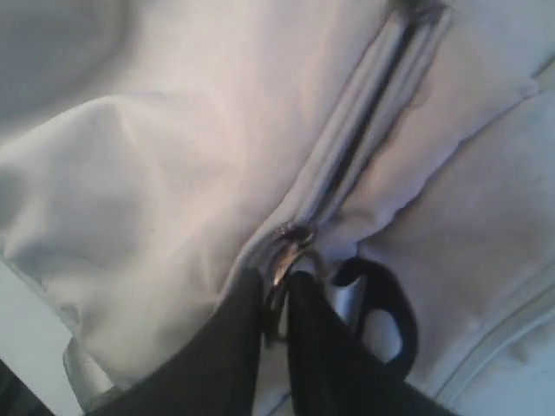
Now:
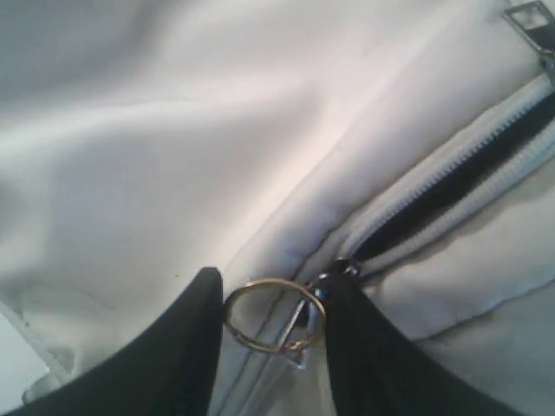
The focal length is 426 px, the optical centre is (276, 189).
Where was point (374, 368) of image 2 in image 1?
on the gripper
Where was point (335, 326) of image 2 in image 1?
on the gripper
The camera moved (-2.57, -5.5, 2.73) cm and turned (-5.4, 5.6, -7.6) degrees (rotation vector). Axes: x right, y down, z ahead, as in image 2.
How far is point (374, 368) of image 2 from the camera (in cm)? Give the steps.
Same point in image 1: it moves with the camera, so can't triangulate
Depth ≈ 7.0 cm
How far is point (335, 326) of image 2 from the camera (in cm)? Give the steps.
Same point in image 1: it moves with the camera, so can't triangulate
Depth ≈ 9.7 cm
